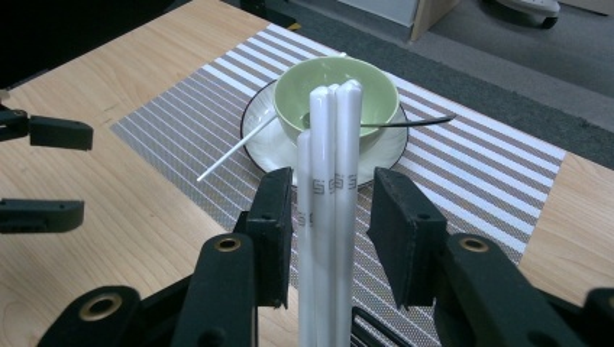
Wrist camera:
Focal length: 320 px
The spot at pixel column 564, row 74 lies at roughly 131.0 centimetres from the camera.
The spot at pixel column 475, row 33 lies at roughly 150.1 centimetres from the camera.
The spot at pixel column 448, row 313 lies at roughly 6.7 centimetres from the camera.
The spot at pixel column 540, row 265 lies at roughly 27.5 centimetres from the camera.
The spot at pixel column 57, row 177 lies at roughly 35.0 centimetres from the camera.
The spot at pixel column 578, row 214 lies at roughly 30.2 centimetres from the camera.
